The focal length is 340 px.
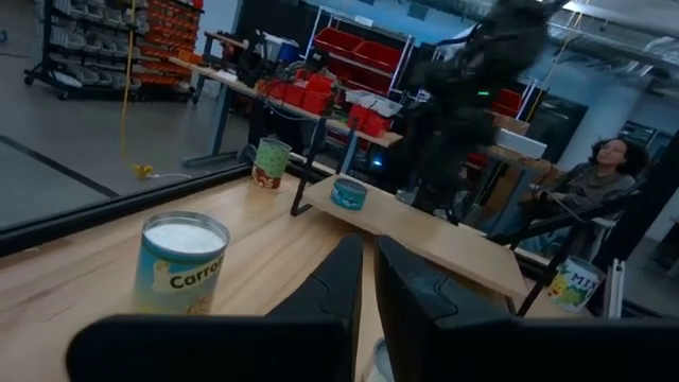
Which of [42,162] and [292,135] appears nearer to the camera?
[42,162]

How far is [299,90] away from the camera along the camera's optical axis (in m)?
2.351

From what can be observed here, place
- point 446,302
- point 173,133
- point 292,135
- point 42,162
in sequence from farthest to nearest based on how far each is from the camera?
point 173,133, point 292,135, point 42,162, point 446,302

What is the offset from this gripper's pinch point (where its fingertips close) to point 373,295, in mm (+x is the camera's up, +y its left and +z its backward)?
(-117, -33, -351)

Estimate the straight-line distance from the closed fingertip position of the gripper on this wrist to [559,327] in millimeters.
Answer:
76

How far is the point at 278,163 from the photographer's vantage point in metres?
0.687

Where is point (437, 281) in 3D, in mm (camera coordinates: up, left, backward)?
(-19, -20, -72)

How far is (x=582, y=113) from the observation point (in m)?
4.214

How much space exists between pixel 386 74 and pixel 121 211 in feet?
13.636

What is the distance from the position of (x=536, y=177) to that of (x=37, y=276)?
239.7cm

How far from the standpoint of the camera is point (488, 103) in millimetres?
483

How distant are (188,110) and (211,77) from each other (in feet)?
6.655

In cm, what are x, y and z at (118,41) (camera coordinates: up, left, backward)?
(162.8, 238.9, -363.4)

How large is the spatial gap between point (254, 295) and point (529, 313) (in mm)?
459

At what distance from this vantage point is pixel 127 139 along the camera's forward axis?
290.1 centimetres

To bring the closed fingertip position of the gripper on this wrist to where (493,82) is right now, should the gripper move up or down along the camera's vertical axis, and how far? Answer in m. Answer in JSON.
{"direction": "up", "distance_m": 0.170}

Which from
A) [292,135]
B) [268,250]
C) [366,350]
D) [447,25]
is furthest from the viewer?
[447,25]

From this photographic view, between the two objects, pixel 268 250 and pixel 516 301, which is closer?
pixel 268 250

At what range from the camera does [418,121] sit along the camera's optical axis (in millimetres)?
550

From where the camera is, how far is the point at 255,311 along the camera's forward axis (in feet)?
1.182

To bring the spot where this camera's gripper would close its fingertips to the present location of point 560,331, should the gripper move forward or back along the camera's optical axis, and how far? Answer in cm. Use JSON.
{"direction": "back", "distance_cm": 7.5}

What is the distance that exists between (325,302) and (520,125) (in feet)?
9.800

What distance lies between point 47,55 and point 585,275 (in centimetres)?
446.3

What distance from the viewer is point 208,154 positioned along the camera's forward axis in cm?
320.9

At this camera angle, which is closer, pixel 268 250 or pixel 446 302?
pixel 446 302

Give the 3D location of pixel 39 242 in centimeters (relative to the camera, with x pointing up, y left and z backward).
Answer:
(-4.9, 30.6, -34.4)

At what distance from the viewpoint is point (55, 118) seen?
2813 millimetres
